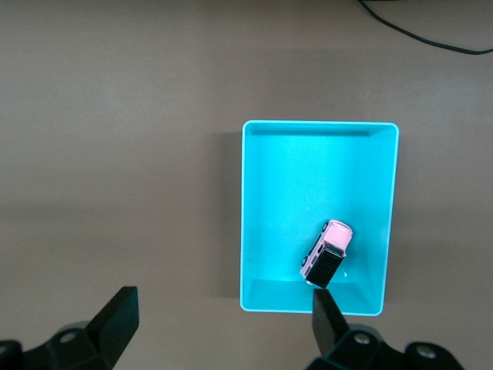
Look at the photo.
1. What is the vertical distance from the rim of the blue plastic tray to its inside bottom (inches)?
4 in
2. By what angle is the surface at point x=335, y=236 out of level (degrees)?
14°
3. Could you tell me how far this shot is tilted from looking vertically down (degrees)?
9°
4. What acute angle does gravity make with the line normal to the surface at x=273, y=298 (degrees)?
84°
